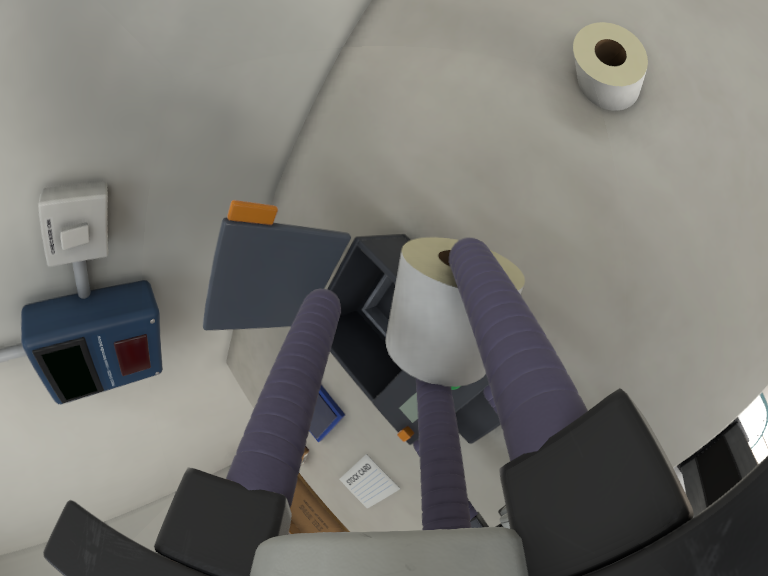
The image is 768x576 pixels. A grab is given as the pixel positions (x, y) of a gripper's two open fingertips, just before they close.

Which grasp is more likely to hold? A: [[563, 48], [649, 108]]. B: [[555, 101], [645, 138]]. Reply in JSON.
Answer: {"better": "A", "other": "slips"}

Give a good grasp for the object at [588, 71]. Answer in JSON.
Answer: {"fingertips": [[563, 61], [655, 84]]}

